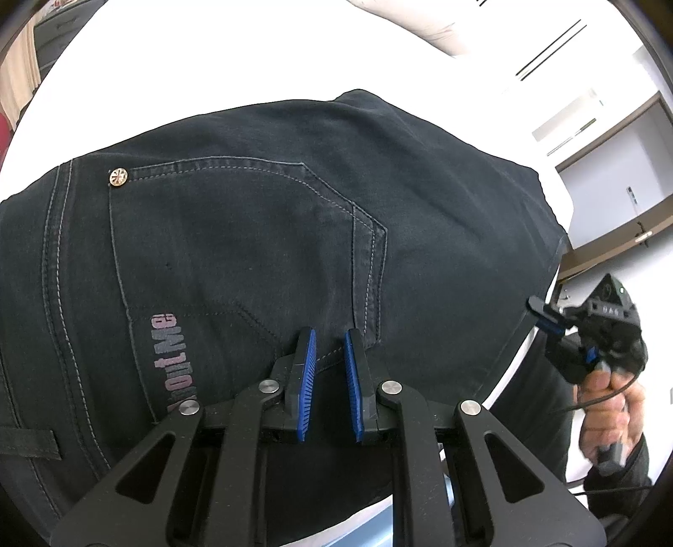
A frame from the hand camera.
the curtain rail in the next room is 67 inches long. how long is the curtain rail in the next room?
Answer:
it's 67 inches long.
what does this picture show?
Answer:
a black gripper with blue pads is over a dark stitched garment laid on a white surface, while a hand holds a similar black device on the right.
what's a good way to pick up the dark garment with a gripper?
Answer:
pinch a loose edge and lift gently
So how much further back is the spot at (401, 187) than the spot at (134, 413), then? No need to be exact. Write numbers in words.
Answer:
ninety-four millimetres
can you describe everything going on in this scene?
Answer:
a dark denim-like garment with pale stitching, a metal button and some printed lettering is spread over a white surface. two black gripper fingers with blue ridged pads reach in from the bottom. on the right, a hand holds another black device with a cable, and there's an open doorway behind it.
